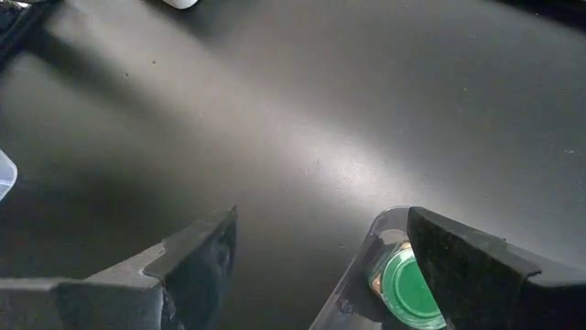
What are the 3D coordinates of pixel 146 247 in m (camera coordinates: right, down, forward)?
(-0.170, 0.091, 0.335)

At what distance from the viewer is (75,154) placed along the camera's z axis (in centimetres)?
39.5

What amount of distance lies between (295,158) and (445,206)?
0.16m

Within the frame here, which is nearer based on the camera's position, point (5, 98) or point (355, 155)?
point (355, 155)

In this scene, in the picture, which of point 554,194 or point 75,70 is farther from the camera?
point 75,70

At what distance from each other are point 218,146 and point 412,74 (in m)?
0.23

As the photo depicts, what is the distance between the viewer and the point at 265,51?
0.37m

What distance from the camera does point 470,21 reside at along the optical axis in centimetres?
32.0

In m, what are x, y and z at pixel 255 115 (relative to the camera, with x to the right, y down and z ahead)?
(-0.048, -0.059, 0.349)

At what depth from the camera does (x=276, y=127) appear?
0.34 metres

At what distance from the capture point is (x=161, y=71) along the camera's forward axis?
400 mm

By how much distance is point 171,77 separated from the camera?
0.39m

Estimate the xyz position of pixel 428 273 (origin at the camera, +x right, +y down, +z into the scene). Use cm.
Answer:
(4.1, 3.3, 9.2)

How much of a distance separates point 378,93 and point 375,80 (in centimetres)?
1.6

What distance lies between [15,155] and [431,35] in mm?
574

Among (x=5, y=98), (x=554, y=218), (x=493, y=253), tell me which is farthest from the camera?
(x=5, y=98)

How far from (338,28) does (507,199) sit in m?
0.26

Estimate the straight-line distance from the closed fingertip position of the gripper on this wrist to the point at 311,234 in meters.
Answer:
0.20

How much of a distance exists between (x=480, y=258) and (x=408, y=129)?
252mm

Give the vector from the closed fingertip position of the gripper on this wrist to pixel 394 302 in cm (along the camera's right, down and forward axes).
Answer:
(4.5, 5.9, 5.9)

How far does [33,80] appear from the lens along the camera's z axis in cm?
45.5

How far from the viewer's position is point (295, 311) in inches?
11.13

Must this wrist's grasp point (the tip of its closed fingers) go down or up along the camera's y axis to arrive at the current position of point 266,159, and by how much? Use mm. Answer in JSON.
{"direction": "up", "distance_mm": 26}

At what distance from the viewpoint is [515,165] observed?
273 millimetres

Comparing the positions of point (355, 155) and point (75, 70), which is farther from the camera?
point (75, 70)

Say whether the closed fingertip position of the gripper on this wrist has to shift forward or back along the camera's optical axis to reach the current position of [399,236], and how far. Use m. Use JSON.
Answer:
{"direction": "forward", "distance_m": 0.168}

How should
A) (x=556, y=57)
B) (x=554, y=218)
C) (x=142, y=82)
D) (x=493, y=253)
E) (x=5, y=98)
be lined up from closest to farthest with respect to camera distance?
1. (x=493, y=253)
2. (x=554, y=218)
3. (x=556, y=57)
4. (x=142, y=82)
5. (x=5, y=98)
